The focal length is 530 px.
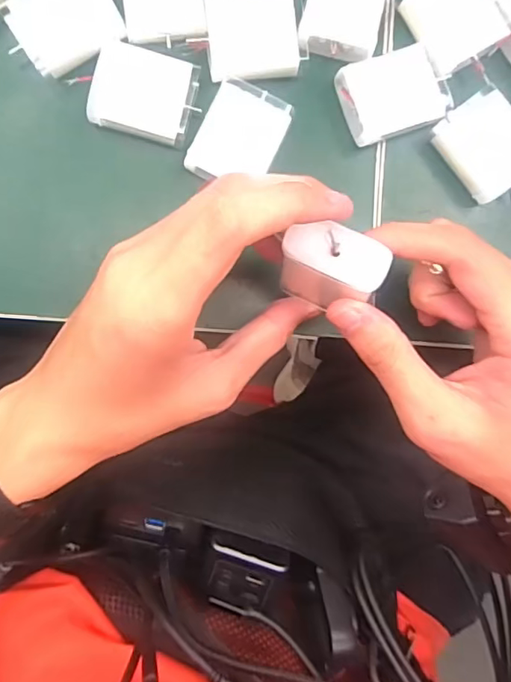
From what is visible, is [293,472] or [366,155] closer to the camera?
[366,155]

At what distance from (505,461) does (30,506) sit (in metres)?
0.21

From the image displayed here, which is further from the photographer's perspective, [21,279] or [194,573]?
[194,573]

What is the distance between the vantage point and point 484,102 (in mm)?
283

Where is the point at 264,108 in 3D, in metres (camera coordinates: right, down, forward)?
(0.005, -0.121, 0.269)

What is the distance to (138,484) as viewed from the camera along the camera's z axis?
0.39 metres

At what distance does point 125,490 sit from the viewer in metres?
0.38

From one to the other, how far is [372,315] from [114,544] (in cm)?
26.6

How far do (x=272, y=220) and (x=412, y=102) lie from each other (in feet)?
0.51

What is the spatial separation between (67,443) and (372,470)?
0.956ft

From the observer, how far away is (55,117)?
0.27 m

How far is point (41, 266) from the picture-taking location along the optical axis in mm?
271

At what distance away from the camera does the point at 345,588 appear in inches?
14.59

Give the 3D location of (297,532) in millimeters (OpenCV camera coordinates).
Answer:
(29, 132, 383)

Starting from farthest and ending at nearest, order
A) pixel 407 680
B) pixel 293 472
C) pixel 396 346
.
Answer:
pixel 293 472
pixel 407 680
pixel 396 346

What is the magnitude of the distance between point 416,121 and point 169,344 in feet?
0.62

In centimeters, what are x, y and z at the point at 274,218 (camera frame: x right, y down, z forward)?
(0.6, -4.0, 17.2)

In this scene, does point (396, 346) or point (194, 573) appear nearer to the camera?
point (396, 346)

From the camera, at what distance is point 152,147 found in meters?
0.28

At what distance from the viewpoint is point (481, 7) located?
0.28m

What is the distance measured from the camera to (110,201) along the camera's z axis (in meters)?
0.28

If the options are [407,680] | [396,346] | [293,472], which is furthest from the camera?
[293,472]
